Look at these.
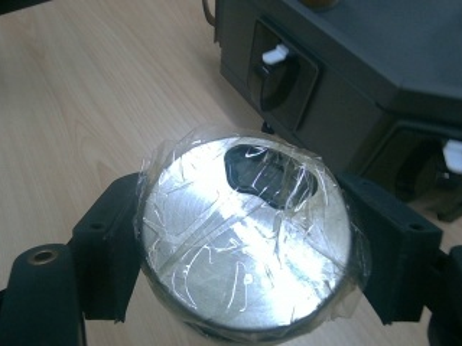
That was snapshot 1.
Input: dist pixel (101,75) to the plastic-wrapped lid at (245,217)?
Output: About 18.8 inches.
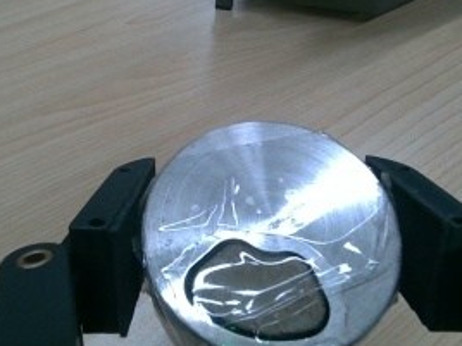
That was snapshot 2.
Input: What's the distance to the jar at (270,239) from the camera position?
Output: About 3.1 inches.
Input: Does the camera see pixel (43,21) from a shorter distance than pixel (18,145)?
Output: Nope.
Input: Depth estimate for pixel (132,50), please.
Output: About 13.2 inches.
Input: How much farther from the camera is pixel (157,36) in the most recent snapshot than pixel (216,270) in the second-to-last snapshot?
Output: 10.6 inches.
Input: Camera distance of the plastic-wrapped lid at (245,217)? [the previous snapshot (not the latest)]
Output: About 3.3 inches.
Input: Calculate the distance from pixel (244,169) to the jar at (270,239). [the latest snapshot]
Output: About 0.7 inches.
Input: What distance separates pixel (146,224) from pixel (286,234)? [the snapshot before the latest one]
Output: About 1.4 inches.
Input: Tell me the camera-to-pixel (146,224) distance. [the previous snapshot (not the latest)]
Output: About 3.2 inches.
